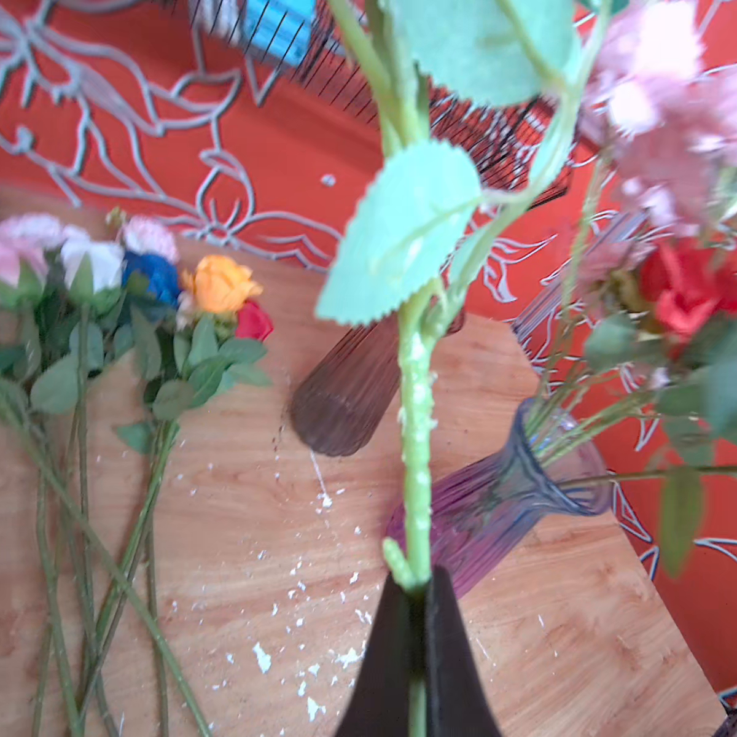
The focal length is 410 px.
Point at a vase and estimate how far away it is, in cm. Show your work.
Pixel: (344, 395)
Endpoints: (324, 357), (386, 410)
Span in the image = sqrt((386 - 324)^2 + (410 - 357)^2) = 82 px
True span: about 8.3 cm
Distance from the camera = focal length * true span / span in the image = 410 * 8.3 / 82 = 41.5 cm
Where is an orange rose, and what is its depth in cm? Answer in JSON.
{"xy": [222, 285], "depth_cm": 42.1}
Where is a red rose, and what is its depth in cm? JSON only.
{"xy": [688, 290], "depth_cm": 25.7}
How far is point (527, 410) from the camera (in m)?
0.34
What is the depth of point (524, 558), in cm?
54.9
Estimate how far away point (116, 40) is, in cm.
42.2
